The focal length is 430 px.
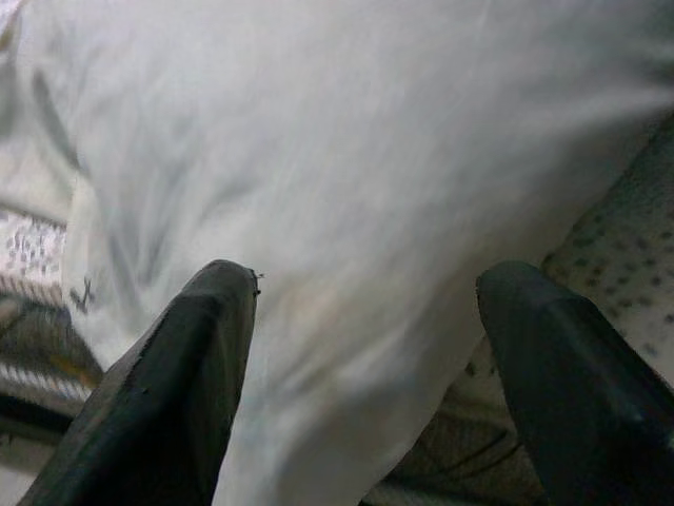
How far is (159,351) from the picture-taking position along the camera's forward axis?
6.4cm

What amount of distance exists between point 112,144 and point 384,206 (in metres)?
0.124

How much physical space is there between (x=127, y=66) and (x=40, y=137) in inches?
7.44

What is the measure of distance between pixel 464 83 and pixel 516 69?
0.021 m

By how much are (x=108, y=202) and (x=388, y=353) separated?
0.138 m

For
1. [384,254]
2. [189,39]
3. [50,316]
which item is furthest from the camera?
[50,316]

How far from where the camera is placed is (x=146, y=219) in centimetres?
17.0

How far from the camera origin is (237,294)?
85 millimetres

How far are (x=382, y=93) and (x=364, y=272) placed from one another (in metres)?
0.055

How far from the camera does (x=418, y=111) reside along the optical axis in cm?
12.9

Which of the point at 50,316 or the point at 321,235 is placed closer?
the point at 321,235

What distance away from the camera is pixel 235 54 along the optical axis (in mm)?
151

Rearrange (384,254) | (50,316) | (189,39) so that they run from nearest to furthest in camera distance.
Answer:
(384,254), (189,39), (50,316)

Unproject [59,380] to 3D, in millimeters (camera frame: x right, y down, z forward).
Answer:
(-185, 86, 286)

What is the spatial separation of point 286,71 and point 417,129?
0.048 metres

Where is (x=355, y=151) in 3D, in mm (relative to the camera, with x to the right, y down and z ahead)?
(5, -29, 129)

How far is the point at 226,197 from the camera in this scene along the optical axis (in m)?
0.142

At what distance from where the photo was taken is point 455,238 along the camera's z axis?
4.91 inches

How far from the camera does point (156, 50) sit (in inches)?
6.69

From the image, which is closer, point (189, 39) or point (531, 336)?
point (531, 336)

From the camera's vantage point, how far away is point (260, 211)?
136mm

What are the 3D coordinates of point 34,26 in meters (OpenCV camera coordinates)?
(-0.169, -0.124, 0.240)

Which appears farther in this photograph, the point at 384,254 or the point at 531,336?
the point at 384,254
